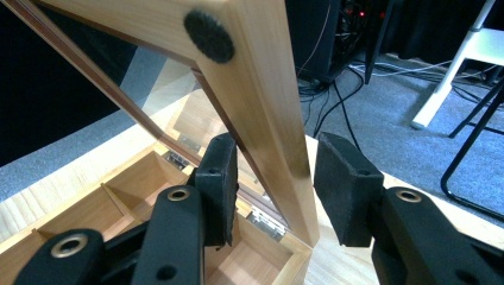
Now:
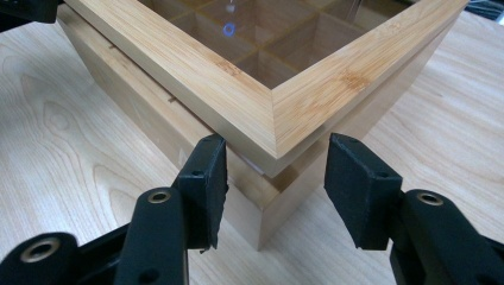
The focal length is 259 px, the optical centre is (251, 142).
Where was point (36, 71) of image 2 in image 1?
out of view
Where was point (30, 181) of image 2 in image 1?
out of view
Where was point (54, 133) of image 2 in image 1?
out of view
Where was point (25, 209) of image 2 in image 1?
out of view
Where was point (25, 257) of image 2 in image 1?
on the gripper
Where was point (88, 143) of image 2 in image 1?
out of view
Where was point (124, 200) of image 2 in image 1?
out of view
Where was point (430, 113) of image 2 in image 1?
out of view
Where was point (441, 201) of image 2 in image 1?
on the gripper
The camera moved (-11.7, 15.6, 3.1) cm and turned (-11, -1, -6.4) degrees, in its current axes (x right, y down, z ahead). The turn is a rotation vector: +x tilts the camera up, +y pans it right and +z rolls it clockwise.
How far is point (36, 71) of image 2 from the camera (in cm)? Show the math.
In image 1: out of view, so can't triangulate
Estimated depth ≈ 26.9 cm
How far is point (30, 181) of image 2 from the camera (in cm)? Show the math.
In image 1: out of view, so can't triangulate
Estimated depth ≈ 19.5 cm
